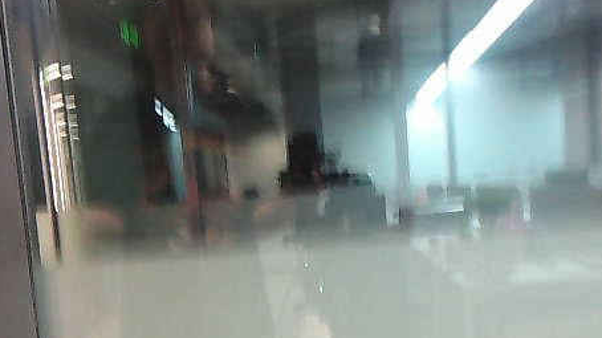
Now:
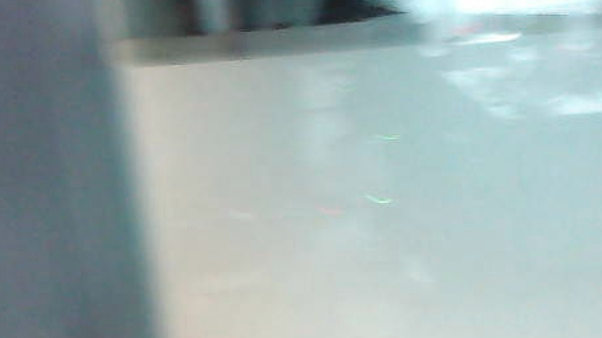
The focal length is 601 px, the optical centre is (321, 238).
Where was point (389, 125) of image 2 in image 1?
[346, 292]
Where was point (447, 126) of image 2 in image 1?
[406, 293]
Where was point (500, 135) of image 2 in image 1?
[461, 303]
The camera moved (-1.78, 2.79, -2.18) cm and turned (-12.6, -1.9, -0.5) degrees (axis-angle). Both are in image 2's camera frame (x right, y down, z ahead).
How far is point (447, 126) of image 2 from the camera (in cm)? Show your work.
Same point in image 1: (406, 293)
Lens distortion: small
Without the rotation = (406, 293) rotated by (12.6, 1.9, 0.5) degrees = (427, 161)
Parallax in y = 161 - 126 = 35 px
Pixels from centre = 161 - 238 = -77 px
Depth = (focal length * move down - pixels from centre * move ahead) / parallax = (601 * 2.79 - (-77) * (-2.18)) / 35 = (1676.79 - 167.86) / 35 = 1508.93 / 35 = 43.1 cm
